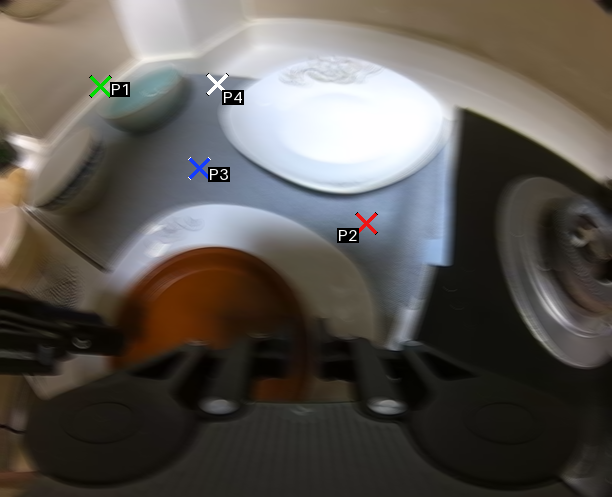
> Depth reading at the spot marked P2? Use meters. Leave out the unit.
0.219
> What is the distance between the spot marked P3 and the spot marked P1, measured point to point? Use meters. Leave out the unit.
0.302
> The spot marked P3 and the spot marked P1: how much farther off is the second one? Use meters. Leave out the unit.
0.055
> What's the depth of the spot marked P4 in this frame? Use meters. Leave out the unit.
0.333
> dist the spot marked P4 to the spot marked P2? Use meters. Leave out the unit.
0.294
